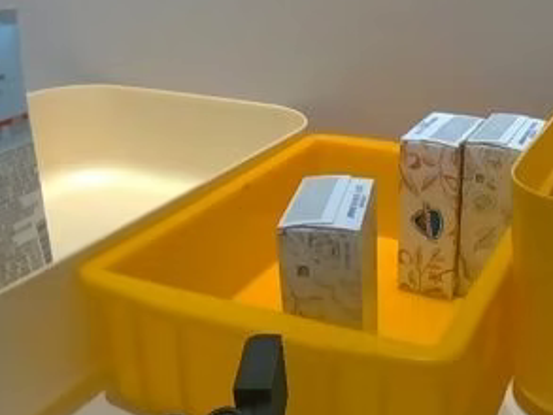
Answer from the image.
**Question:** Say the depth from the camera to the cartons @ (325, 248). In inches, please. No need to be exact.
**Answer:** About 12 in.

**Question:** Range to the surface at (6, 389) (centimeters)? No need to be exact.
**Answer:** It's 34 cm away.

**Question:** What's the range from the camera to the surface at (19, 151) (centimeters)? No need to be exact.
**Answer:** It's about 40 cm away.

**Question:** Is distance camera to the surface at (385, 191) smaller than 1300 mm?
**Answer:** Yes

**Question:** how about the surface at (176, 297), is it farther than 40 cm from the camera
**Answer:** No

